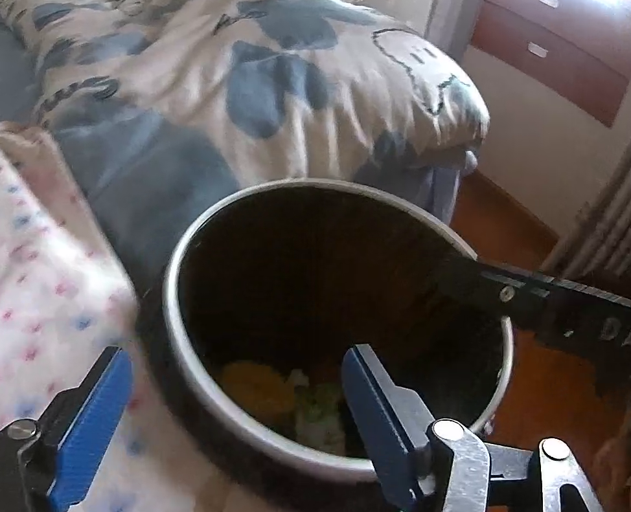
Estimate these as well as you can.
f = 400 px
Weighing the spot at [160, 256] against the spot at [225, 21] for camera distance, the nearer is the spot at [160, 256].
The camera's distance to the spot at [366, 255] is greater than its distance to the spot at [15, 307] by 0.12 meters.
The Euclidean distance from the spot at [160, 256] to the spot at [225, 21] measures 0.40 meters.
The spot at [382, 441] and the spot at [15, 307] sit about 0.20 meters from each other.
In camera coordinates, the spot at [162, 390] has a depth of 0.17 meters.
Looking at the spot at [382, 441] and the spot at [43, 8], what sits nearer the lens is the spot at [382, 441].
